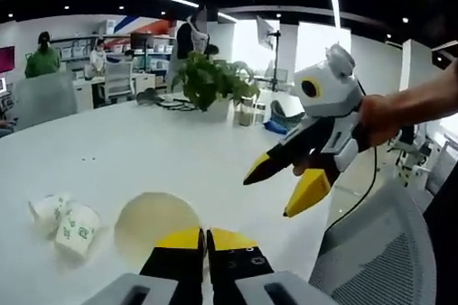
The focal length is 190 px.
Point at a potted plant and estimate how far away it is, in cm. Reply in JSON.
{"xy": [210, 82], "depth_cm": 74.1}
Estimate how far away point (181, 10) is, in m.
5.04
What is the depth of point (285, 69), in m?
4.99
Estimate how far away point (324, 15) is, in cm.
362.4
